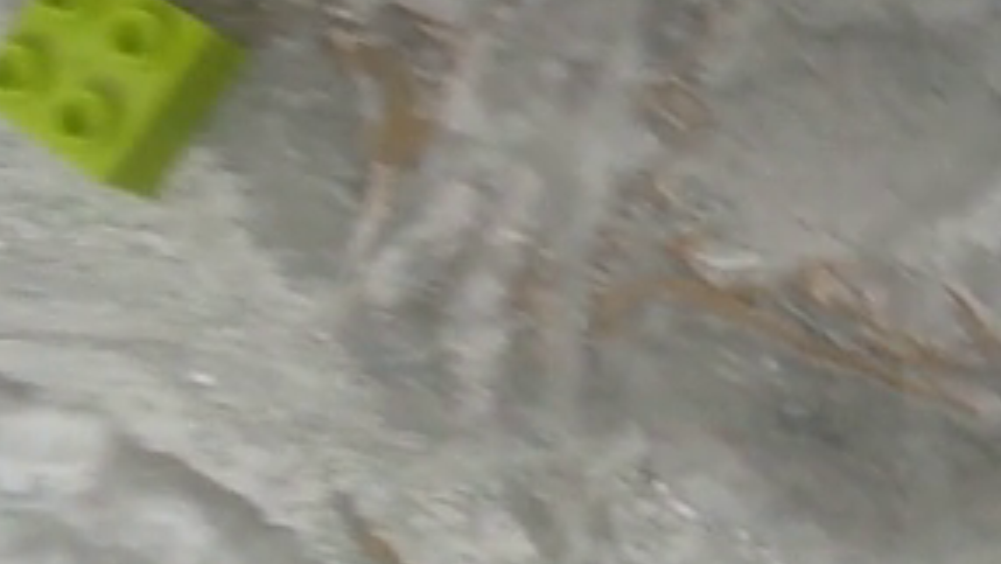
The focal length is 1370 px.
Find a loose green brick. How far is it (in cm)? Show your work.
Location: (106, 71)
Edges: (18, 13), (193, 130)
Size in pixels = sqrt((193 - 18)^2 + (130 - 13)^2) = 211 px
Actual size ≈ 3.5 cm
Distance from the camera = focal length * actual size / size in pixels = 1370 * 3.5 / 211 = 22.7 cm
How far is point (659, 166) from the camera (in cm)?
23.4
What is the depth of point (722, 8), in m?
0.24
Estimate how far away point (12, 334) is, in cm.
24.1
